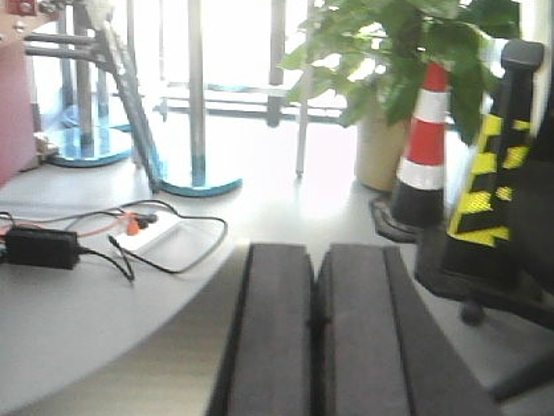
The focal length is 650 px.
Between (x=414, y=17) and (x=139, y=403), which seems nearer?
(x=139, y=403)

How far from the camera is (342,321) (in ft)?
0.302

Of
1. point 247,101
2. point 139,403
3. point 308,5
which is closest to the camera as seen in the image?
point 139,403

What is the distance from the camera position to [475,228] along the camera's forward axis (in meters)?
1.565

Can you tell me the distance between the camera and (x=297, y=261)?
108 mm

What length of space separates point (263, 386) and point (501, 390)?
124.2 centimetres

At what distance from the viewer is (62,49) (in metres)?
1.531

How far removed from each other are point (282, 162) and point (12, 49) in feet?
4.132

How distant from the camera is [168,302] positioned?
1.559 meters

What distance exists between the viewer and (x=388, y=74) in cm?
178.7

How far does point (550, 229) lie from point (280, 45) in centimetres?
159.3

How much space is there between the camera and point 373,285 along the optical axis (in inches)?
3.97

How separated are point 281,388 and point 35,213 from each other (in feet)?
6.339

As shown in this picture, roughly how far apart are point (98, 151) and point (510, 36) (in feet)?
4.462

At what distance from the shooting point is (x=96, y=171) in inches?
85.03

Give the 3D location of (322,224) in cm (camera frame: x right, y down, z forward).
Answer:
(13.2, 4.7, 191.2)

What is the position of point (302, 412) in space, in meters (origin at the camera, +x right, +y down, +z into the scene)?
(0.003, 0.023, 0.078)

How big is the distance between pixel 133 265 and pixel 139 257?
0.025 meters

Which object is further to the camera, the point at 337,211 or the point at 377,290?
the point at 337,211

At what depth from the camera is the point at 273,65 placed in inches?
96.41

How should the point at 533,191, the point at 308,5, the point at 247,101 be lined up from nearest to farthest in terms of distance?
the point at 533,191 → the point at 308,5 → the point at 247,101

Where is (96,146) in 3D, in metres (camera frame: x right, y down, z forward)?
(-0.611, -0.211, 2.239)

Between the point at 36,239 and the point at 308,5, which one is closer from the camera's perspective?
the point at 36,239
